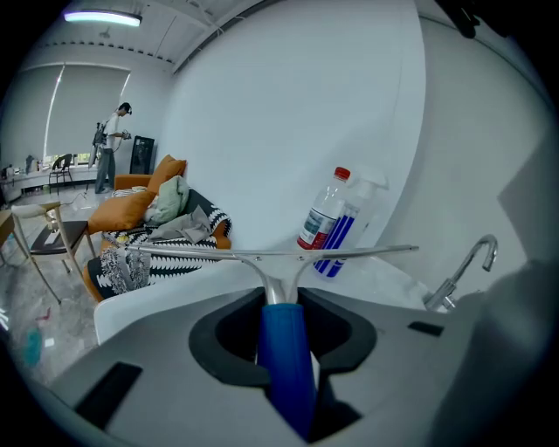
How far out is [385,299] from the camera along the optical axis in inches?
9.63

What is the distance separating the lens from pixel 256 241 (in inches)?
24.46

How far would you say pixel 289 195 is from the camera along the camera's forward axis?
0.498 metres

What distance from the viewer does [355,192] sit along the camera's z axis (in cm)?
22.5

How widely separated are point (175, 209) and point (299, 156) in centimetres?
84.2

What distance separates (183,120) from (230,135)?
1064mm

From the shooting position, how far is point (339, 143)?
374 mm

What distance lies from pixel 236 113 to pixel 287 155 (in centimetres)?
47.7

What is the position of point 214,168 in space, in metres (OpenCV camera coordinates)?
(-0.409, -0.347, 0.747)

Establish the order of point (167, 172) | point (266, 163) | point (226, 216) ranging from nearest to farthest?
point (266, 163), point (226, 216), point (167, 172)

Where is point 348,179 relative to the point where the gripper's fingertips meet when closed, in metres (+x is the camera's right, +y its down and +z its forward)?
(0.135, -0.145, 0.140)

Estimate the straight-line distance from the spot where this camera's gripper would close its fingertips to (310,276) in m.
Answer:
0.170

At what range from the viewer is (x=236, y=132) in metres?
0.618

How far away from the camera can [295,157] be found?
1.521 feet

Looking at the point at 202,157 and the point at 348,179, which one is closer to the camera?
the point at 348,179

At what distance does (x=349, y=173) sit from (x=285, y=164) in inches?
11.89

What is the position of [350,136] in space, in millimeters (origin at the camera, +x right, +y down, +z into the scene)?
(229, -279, 351)

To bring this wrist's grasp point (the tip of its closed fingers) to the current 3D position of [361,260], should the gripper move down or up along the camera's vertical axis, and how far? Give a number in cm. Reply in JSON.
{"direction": "down", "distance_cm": 5.9}

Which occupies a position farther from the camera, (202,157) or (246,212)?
(202,157)

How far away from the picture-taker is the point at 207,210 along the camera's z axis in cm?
70.0

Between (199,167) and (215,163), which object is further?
(199,167)

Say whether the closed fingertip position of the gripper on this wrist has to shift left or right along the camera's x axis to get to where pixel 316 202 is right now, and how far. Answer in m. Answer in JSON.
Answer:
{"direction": "right", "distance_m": 0.071}

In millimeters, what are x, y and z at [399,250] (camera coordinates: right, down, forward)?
(150, 34, 130)

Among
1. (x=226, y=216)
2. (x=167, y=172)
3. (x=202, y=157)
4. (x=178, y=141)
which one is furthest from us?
(x=178, y=141)

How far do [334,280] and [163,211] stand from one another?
3.345 ft

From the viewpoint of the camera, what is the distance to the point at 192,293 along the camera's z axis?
0.134m

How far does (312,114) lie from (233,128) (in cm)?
45.9
